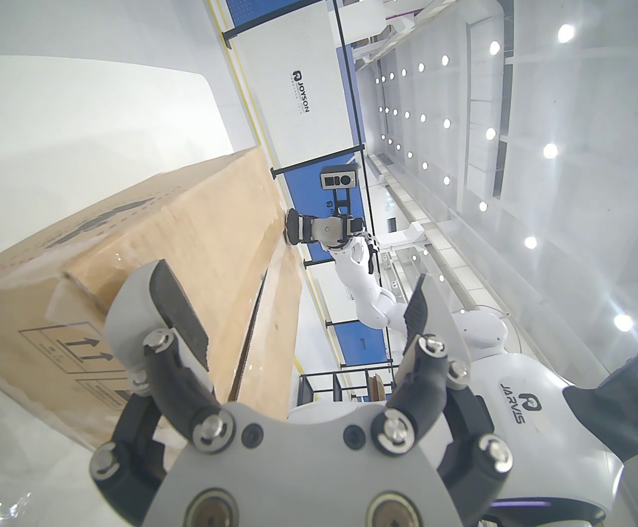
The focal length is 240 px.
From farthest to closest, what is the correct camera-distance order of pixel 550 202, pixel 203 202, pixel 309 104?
pixel 550 202 > pixel 309 104 > pixel 203 202

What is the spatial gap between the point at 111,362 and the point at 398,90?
749.5cm

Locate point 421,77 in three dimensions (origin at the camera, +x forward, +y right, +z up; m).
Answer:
(5.199, 2.669, 4.347)

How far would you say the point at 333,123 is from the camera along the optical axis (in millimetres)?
2621

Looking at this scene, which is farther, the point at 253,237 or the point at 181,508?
the point at 253,237

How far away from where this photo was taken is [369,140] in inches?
248.25

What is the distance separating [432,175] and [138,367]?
22.868 feet

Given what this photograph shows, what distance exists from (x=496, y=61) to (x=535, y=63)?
2.265 feet

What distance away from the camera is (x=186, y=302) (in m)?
0.097

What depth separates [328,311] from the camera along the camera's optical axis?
4.114 meters

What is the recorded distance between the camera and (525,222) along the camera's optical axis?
3.869 metres

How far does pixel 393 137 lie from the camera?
6.229 metres

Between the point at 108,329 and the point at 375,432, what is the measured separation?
87mm

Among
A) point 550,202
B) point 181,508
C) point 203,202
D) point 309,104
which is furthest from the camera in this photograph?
point 550,202

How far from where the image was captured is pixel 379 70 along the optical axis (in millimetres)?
5517

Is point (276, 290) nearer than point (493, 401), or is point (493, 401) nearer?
point (276, 290)

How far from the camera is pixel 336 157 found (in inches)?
111.59

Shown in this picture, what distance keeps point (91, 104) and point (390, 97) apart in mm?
7247

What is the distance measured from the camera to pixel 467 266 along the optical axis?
17.560ft

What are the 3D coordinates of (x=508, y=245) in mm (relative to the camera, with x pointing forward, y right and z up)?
(4311, 3830, 423)

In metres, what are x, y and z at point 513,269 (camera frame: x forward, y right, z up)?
(4.249, 3.864, -0.025)

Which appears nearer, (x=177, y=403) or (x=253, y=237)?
(x=177, y=403)

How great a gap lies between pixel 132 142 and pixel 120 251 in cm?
31.0
